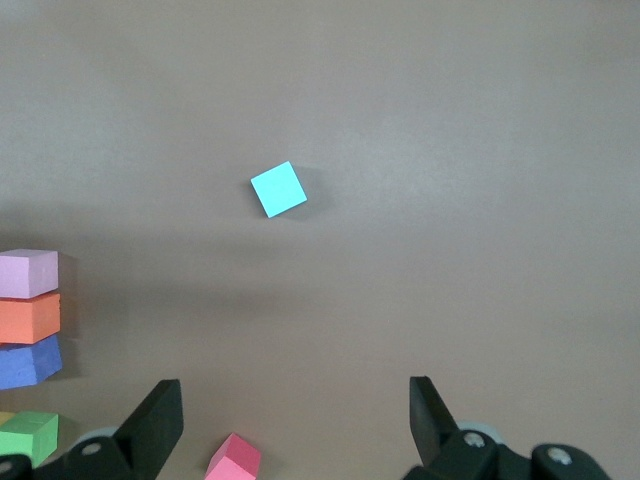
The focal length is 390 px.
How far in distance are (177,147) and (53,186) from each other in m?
0.202

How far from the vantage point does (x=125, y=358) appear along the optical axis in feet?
2.032

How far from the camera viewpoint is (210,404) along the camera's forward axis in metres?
0.629

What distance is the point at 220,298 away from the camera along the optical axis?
23.97 inches

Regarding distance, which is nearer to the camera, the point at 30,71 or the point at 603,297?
the point at 30,71

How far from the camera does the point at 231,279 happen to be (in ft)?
1.986

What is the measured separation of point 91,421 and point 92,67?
560 mm

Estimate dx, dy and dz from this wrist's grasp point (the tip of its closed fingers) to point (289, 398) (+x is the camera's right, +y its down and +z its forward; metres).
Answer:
(-0.042, 0.196, 0.464)

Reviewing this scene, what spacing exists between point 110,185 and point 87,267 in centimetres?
13.5

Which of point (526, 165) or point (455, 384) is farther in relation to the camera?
point (455, 384)

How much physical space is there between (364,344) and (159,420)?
1.691 feet

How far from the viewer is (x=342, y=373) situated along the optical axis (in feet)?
2.045

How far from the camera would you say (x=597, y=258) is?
0.604m

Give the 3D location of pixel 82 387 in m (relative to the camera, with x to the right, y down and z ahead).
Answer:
(-0.391, 0.238, 0.625)

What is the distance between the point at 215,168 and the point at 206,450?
18.18 inches

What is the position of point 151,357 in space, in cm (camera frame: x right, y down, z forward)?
(-27.5, 18.7, 61.9)

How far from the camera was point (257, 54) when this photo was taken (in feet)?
1.869

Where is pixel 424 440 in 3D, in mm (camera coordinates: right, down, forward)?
(35, 69, 133)

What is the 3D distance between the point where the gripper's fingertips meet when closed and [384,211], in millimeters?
457

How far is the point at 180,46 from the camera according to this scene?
56.8 cm

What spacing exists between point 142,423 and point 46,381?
2.183 ft

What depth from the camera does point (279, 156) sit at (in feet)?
1.921

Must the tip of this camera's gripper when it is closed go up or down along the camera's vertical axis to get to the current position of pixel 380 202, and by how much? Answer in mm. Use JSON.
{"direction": "up", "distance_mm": 119}

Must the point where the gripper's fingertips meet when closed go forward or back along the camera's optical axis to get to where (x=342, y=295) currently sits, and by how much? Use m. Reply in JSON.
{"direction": "forward", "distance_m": 0.445}
